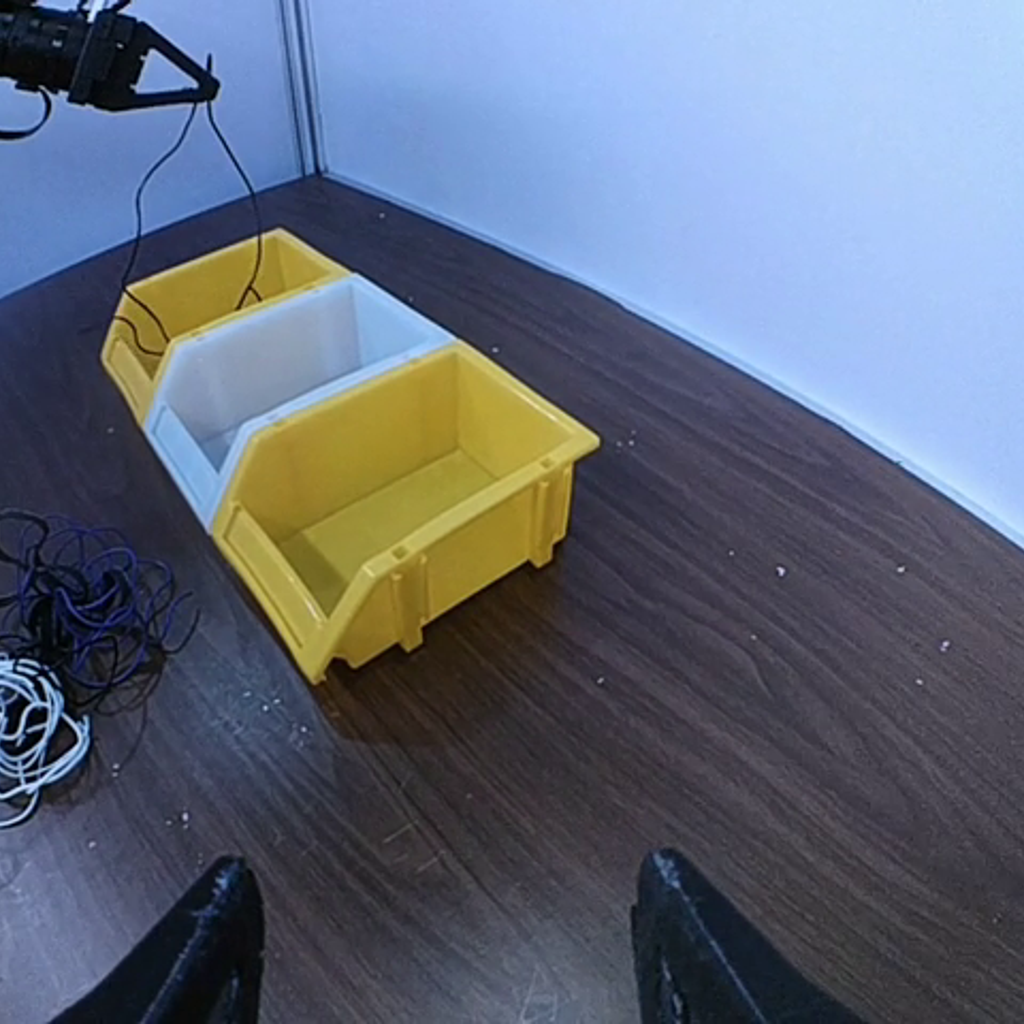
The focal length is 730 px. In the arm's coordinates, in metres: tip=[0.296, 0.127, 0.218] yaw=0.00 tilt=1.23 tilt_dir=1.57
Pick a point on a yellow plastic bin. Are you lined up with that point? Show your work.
Yellow plastic bin: pixel (372, 510)
Going straight down, the gripper lands: below the picture
Offset right in the picture ≈ -0.046 m
Offset up in the picture ≈ 0.287 m
Picture right, in the arm's axes = (cos(yaw), sin(yaw)) = (cos(0.00), sin(0.00)) = (1.000, 0.000)
Picture up, in the arm's axes = (-sin(yaw), cos(yaw)) = (0.000, 1.000)
Move = offset right × picture right + offset up × picture up = -0.046 × (1.000, 0.000) + 0.287 × (0.000, 1.000) = (-0.046, 0.287) m
Target = tip + move = (0.296, 0.127) + (-0.046, 0.287) = (0.250, 0.414) m
Length of the move = √((-0.046)² + 0.287²) = 0.291 m
Lined up (within 0.02 m)? 0.291 ≥ 0.02, so no
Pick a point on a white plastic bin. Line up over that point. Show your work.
White plastic bin: pixel (278, 361)
Going straight down, the gripper lands: below the picture
Offset right in the picture ≈ -0.117 m
Offset up in the picture ≈ 0.402 m
Picture right, in the arm's axes = (cos(yaw), sin(yaw)) = (cos(0.00), sin(0.00)) = (1.000, 0.000)
Picture up, in the arm's axes = (-sin(yaw), cos(yaw)) = (0.000, 1.000)
Move = offset right × picture right + offset up × picture up = -0.117 × (1.000, 0.000) + 0.402 × (0.000, 1.000) = (-0.117, 0.402) m
Target = tip + move = (0.296, 0.127) + (-0.117, 0.402) = (0.179, 0.529) m
Length of the move = √((-0.117)² + 0.402²) = 0.419 m
Lined up before moving (within 0.02 m)? 0.419 ≥ 0.02, so no
